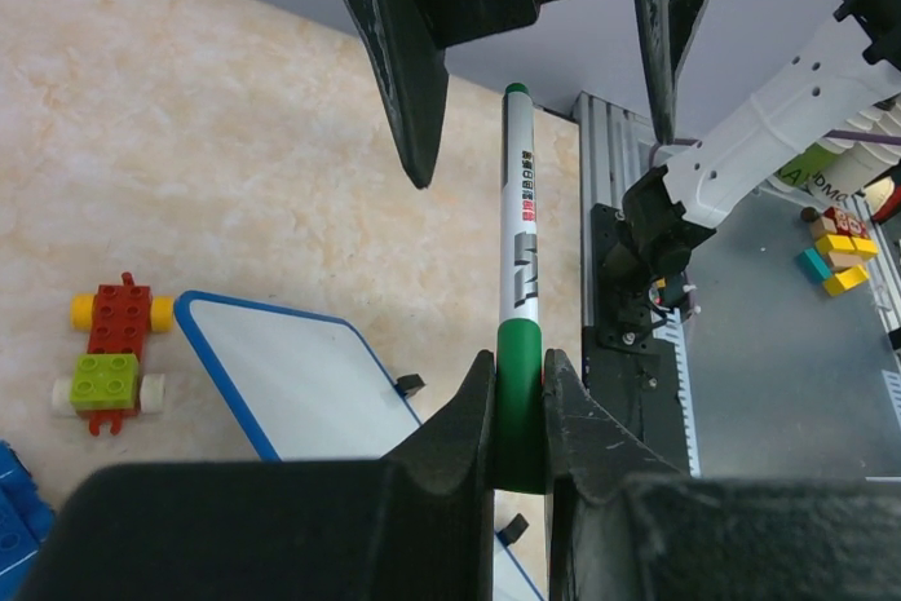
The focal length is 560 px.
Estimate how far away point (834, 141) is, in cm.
81.5
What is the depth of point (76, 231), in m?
0.44
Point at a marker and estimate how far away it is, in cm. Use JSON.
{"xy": [520, 416], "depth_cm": 12.3}
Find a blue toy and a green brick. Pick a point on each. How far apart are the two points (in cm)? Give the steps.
Blue toy: pixel (9, 517), depth ≈ 31.6 cm
Green brick: pixel (105, 375), depth ≈ 36.0 cm
Difference across the image ≈ 7.7 cm
Depth difference = 36.0 - 31.6 = 4.4 cm
Total distance = √(difference across the image² + depth difference²) = √(7.7² + 4.4²) = 8.9 cm
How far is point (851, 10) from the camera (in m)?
0.40
